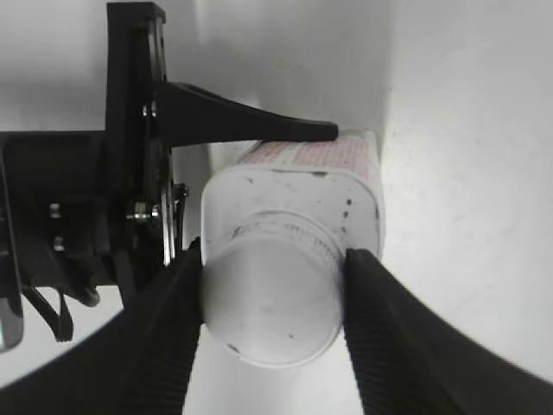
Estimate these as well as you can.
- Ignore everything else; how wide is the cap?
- 3.5 centimeters
